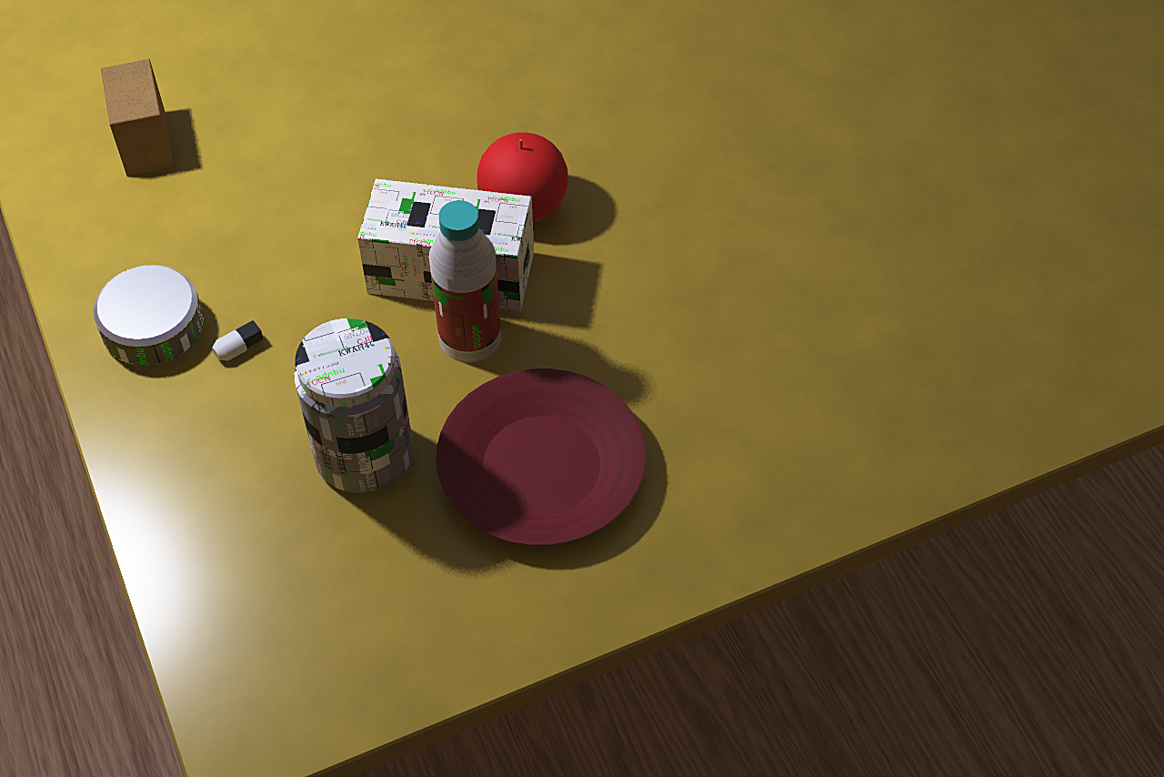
I'd like to know the distance between the can located at x=148, y=315 and the plate located at x=540, y=456.
Roughly 0.34 m.
What's the z-distance of the plug located at x=237, y=341 from the camera?
1.36 m, roughly.
Need depth of the point at x=382, y=468 from the camera.
Maybe 1.27 m.
The jar located at x=354, y=405 and the point at x=878, y=297: which one is nearer to the camera?
the jar located at x=354, y=405
